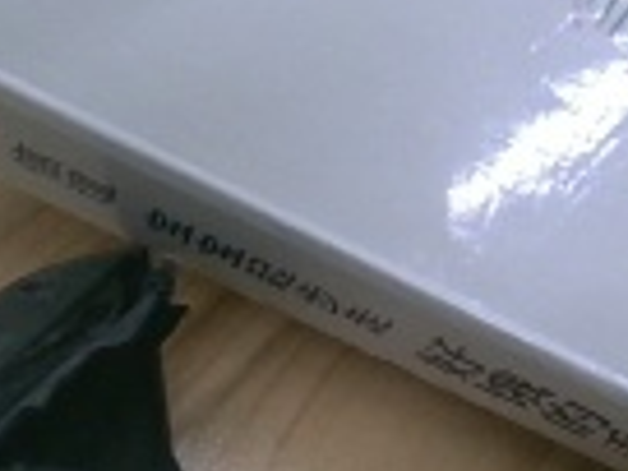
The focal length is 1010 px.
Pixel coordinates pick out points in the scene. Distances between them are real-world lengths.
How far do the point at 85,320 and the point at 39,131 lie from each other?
1.6 cm

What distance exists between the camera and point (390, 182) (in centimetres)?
8.2

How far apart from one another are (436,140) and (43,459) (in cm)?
3.8

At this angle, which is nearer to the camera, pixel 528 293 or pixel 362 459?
pixel 528 293

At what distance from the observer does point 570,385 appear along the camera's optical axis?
8.3 cm

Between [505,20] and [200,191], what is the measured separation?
2.9 centimetres

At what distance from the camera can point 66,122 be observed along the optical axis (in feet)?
0.269

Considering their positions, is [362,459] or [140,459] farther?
[362,459]

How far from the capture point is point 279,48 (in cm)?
8.3

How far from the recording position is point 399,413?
0.113m

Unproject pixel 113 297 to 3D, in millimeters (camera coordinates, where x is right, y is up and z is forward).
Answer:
(-15, -5, 83)

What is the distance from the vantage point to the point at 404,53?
84mm

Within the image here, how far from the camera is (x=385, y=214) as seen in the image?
8.2 cm

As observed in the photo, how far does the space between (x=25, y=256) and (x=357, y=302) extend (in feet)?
0.152

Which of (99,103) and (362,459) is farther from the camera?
(362,459)

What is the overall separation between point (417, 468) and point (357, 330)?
0.028 metres

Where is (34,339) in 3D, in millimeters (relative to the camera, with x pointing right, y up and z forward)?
(-19, -7, 75)

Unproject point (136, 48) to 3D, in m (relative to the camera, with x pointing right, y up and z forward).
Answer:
(-0.013, 0.015, 0.082)

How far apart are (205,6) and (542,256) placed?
0.112 feet

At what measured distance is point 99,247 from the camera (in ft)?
0.363

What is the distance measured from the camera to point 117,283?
8.4cm
